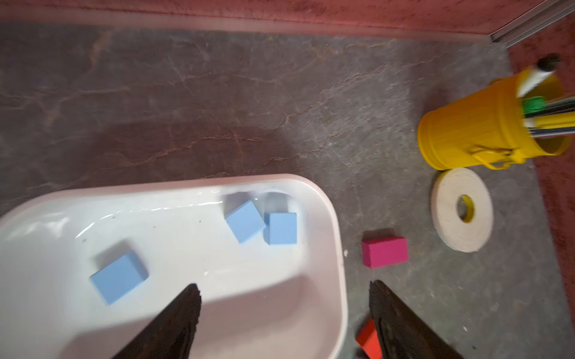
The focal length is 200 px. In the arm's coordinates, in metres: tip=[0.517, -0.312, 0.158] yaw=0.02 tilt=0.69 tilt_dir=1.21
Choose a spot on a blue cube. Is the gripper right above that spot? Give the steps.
Blue cube: at (280, 233)
Going straight down, the gripper lands at: (249, 247)
Error right in the picture ≈ 0.026 m
Error up in the picture ≈ 0.015 m
Picture right, in the arm's axes = (cos(yaw), sin(yaw)) = (cos(0.02), sin(0.02)) = (1.000, 0.020)
Picture up, in the arm's axes = (-sin(yaw), cos(yaw)) = (-0.020, 1.000)
Move = error right · picture right + error up · picture up = 0.026 · (1.000, 0.020) + 0.015 · (-0.020, 1.000) = (0.026, 0.016) m
New position = tip + move = (0.517, -0.312) + (0.026, 0.016) = (0.543, -0.296) m
Distance to move = √(0.026² + 0.016²) = 0.031 m
Lined up (within 0.02 m)? 0.031 ≥ 0.02, so no
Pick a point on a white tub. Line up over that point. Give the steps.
White tub: at (274, 302)
Going straight down, the gripper lands at: (249, 247)
Error right in the picture ≈ 0.028 m
Error up in the picture ≈ -0.057 m
Picture right, in the arm's axes = (cos(yaw), sin(yaw)) = (cos(0.02), sin(0.02)) = (1.000, 0.020)
Picture up, in the arm's axes = (-sin(yaw), cos(yaw)) = (-0.020, 1.000)
Move = error right · picture right + error up · picture up = 0.028 · (1.000, 0.020) + (-0.057) · (-0.020, 1.000) = (0.029, -0.056) m
New position = tip + move = (0.517, -0.312) + (0.029, -0.056) = (0.546, -0.368) m
Distance to move = √(0.029² + (-0.056)²) = 0.063 m
Lined up before the move (within 0.02 m)? 0.063 ≥ 0.02, so no
